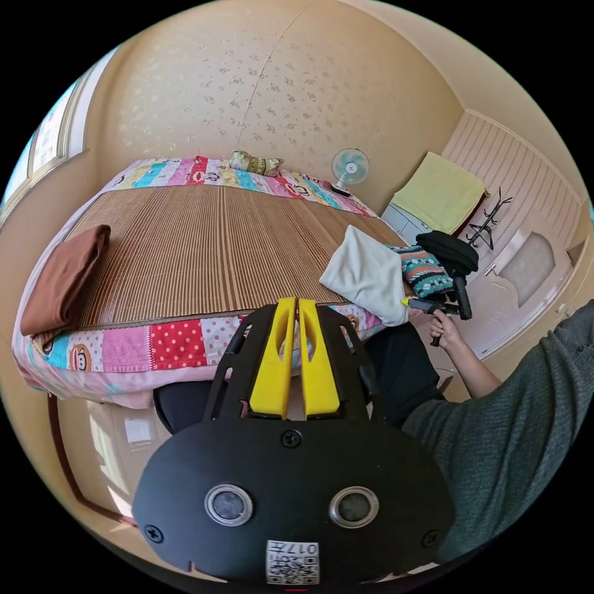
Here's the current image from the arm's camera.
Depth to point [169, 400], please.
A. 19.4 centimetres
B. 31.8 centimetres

B. 31.8 centimetres

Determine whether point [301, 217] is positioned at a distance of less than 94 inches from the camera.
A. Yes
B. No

A. Yes

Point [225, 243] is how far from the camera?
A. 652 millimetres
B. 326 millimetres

A. 652 millimetres

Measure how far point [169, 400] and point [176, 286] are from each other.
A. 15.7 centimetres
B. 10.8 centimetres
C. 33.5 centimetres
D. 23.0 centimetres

C. 33.5 centimetres

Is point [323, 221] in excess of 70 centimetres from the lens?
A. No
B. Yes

B. Yes

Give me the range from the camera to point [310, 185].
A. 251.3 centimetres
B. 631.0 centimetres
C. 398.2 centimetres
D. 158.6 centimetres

D. 158.6 centimetres

